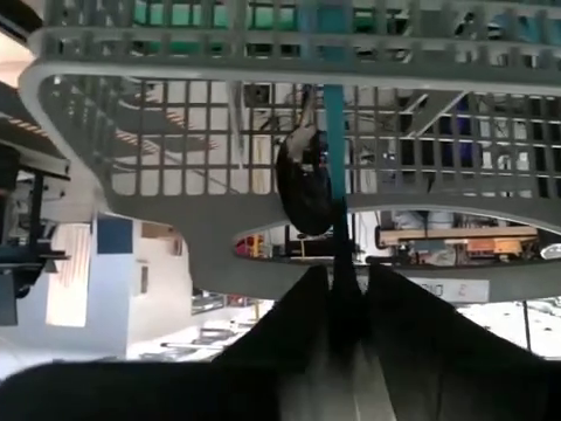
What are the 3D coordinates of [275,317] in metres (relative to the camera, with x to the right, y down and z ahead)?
(-0.001, 0.020, 0.070)

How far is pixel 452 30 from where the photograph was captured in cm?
11.5

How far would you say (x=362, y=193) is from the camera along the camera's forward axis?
194mm

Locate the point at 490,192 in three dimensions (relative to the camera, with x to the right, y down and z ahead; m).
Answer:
(0.114, -0.010, 0.197)

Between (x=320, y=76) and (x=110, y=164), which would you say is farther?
(x=110, y=164)

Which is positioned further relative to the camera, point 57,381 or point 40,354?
point 40,354

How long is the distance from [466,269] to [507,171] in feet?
0.193

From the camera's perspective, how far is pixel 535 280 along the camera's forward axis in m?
0.194

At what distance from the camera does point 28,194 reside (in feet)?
12.021

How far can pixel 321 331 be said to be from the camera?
73mm

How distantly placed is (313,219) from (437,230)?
2.306m

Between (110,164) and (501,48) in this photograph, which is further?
(110,164)

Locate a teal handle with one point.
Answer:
[333,152]

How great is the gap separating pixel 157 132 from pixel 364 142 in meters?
0.103

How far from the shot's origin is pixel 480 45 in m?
0.112

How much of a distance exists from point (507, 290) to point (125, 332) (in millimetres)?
4713

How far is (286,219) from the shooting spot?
193mm

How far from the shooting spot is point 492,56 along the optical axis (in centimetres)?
11.6
